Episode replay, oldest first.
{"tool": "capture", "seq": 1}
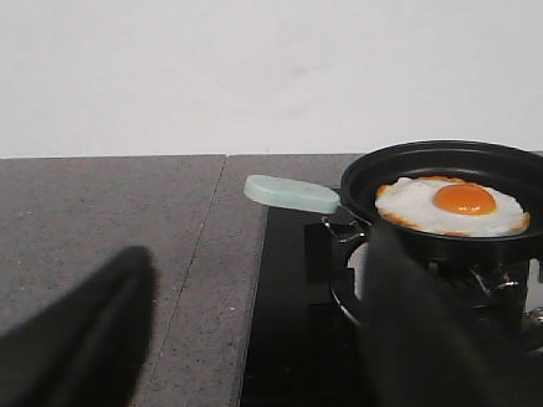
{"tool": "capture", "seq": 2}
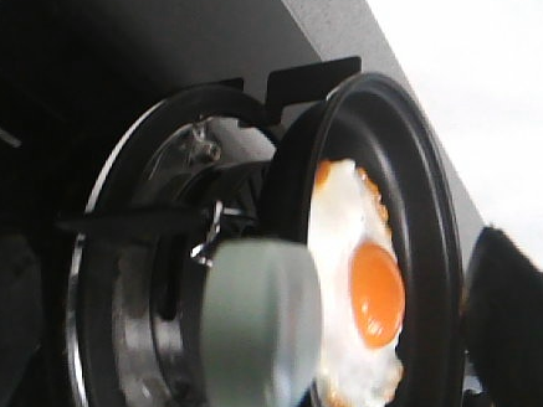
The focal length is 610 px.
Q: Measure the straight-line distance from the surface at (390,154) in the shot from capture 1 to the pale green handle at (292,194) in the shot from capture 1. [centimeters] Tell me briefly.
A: Straight line: 14.2 cm.
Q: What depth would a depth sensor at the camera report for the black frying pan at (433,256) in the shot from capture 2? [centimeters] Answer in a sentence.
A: It's 31.3 cm away.
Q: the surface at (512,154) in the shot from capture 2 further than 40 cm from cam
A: yes
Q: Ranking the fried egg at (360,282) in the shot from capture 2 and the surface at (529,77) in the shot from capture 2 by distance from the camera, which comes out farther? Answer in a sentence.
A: The surface at (529,77) in the shot from capture 2 is further.
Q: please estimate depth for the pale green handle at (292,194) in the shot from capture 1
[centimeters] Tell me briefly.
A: Around 39.4 cm.
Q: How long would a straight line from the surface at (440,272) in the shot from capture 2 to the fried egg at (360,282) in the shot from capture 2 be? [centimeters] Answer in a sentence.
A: That's roughly 8.8 cm.
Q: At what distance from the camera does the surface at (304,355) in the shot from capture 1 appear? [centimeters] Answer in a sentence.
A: The camera is 42.0 cm from the surface at (304,355) in the shot from capture 1.
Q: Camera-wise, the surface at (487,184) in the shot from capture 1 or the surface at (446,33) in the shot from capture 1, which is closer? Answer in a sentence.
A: The surface at (487,184) in the shot from capture 1 is closer to the camera.
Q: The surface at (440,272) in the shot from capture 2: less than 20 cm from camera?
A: no
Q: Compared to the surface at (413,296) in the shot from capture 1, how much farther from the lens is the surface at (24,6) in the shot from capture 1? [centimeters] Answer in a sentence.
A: That's about 56.2 cm.
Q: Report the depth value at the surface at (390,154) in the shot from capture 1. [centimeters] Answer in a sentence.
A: I'd say 50.2 cm.
